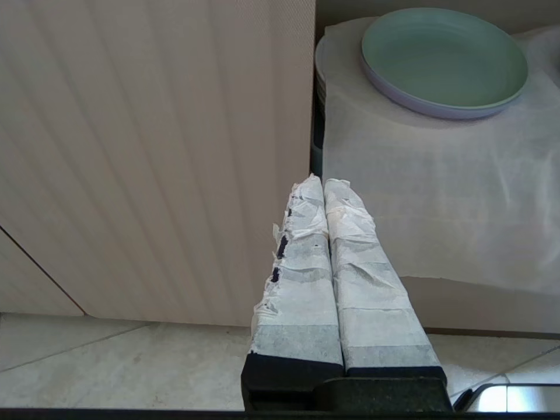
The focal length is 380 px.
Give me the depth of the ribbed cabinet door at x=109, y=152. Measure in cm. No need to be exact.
Approximately 37 cm

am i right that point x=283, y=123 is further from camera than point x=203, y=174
No

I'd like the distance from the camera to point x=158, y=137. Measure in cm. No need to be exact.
Approximately 35 cm

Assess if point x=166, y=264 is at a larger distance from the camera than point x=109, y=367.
No

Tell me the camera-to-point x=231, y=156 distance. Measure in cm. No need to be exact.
Approximately 37 cm

